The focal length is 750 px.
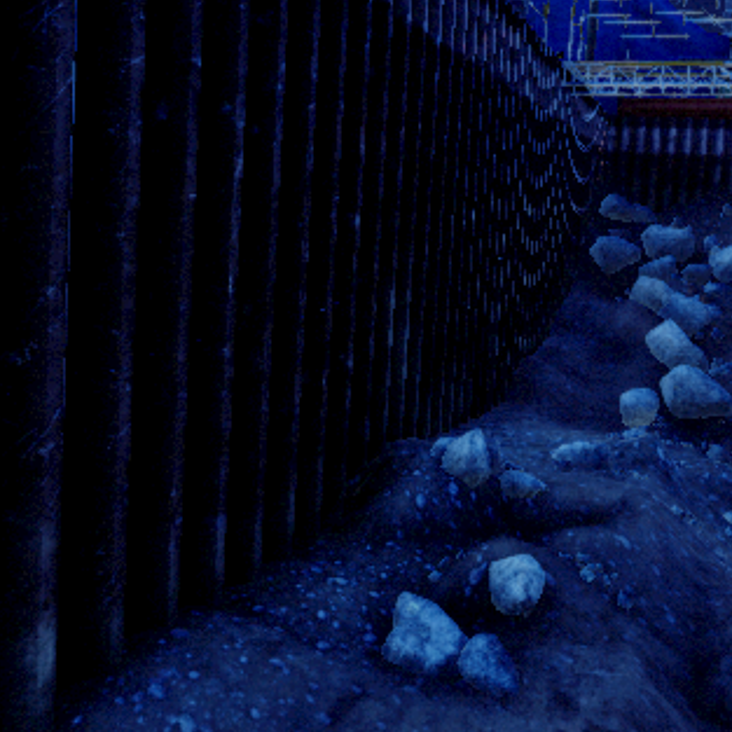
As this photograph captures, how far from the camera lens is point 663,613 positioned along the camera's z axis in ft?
21.9

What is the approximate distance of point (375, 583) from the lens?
6.18 meters

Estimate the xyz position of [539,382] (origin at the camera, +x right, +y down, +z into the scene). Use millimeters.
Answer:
(3242, 180, 14170)

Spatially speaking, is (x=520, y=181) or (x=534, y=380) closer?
(x=520, y=181)

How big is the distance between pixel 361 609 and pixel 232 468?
1.37 metres

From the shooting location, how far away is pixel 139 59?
12.3 ft

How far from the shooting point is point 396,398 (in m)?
8.41

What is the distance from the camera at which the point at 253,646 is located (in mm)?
5013

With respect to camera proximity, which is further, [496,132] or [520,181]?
[520,181]

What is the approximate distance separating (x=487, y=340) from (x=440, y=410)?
8.15 ft

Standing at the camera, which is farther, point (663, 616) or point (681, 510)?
point (681, 510)

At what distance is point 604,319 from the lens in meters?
18.6

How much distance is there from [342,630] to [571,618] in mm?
1749

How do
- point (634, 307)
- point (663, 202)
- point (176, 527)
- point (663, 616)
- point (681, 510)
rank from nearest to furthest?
1. point (176, 527)
2. point (663, 616)
3. point (681, 510)
4. point (634, 307)
5. point (663, 202)

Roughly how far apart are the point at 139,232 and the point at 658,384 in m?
13.4

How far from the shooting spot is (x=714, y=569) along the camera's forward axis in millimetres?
7590

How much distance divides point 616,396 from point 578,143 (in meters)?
7.29

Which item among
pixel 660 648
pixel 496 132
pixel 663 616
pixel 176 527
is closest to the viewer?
pixel 176 527

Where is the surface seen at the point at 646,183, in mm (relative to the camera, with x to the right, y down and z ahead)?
(9871, -6513, 25370)

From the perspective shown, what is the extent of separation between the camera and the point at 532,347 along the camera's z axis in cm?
1579

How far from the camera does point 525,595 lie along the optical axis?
579cm

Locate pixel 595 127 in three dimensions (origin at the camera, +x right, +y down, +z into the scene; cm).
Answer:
(698, -731, 2165)

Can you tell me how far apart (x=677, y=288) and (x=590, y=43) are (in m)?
10.3
